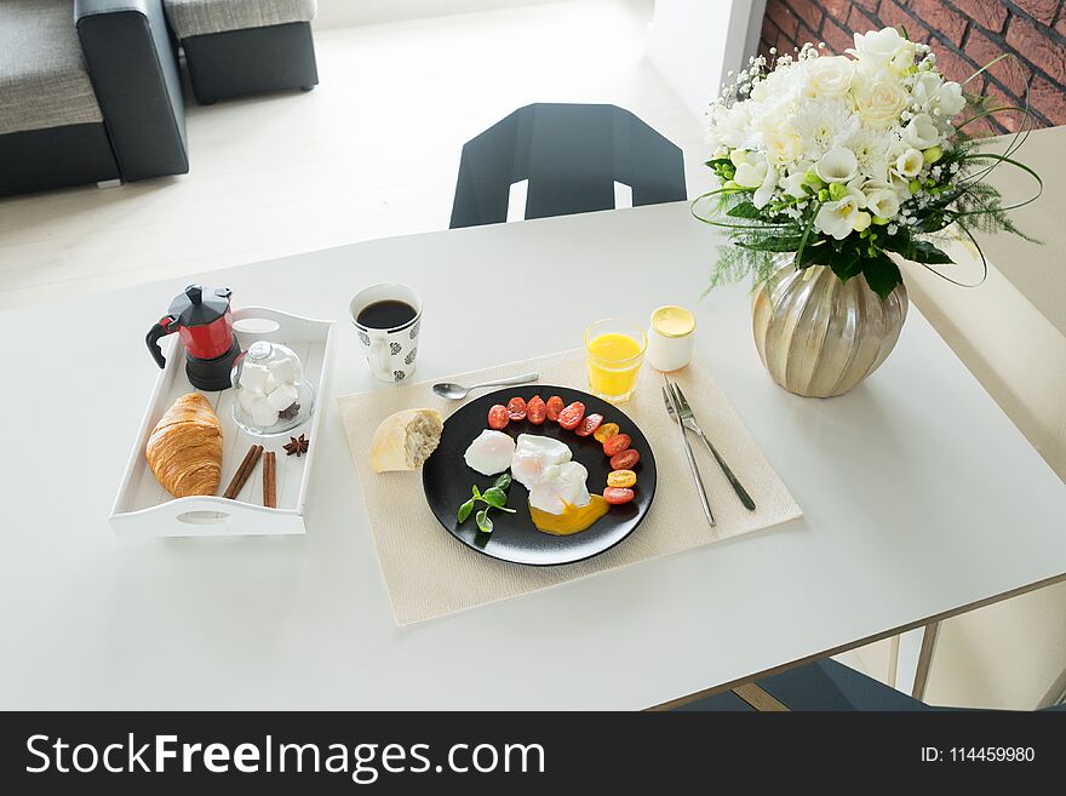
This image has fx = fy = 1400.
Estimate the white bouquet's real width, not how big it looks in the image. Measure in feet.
1.1
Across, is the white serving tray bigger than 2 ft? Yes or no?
No.
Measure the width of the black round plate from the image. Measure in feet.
0.9
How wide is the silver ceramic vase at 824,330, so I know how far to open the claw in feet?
0.6
